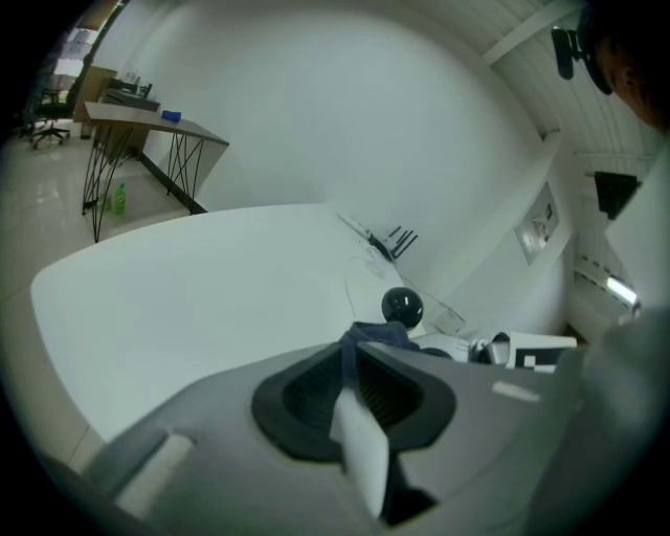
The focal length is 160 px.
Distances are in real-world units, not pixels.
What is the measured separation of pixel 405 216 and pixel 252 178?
1141 millimetres

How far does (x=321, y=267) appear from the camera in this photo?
345mm

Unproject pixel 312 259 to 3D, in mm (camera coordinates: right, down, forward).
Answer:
(-66, -13, 346)

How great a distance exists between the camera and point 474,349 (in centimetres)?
11.9

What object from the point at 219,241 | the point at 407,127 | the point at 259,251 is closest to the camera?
the point at 219,241

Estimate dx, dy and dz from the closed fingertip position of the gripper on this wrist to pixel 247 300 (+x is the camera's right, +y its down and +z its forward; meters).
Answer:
(-0.120, -0.011, 0.058)

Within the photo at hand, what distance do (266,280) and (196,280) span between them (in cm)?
9.2

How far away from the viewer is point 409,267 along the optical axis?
3.714ft

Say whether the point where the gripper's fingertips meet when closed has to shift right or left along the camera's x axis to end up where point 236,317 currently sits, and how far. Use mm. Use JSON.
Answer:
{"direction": "left", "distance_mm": 120}

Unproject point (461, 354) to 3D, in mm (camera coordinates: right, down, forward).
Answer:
(121, 91, 124)

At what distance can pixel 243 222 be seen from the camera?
275 millimetres

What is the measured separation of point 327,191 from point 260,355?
105.2 cm

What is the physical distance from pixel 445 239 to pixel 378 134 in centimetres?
86.5

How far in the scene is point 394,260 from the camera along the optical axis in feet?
3.011

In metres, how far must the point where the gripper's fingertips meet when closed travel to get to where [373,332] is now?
0.037

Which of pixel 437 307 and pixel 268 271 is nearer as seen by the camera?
pixel 268 271

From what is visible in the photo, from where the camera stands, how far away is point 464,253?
3.411 ft

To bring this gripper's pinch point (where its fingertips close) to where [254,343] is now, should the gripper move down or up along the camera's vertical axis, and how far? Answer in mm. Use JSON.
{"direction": "down", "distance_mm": 26}

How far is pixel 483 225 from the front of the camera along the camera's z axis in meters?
0.951

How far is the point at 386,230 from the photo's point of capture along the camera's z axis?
1.067 metres

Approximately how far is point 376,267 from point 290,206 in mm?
405

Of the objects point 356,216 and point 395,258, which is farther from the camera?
point 356,216

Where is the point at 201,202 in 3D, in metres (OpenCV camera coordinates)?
(-1.244, -0.554, 1.065)

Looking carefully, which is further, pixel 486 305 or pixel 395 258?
pixel 486 305

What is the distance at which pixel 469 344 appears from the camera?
0.130 meters

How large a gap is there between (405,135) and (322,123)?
0.550 meters

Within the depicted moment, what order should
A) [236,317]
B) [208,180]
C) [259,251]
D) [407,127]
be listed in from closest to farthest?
[236,317], [259,251], [407,127], [208,180]
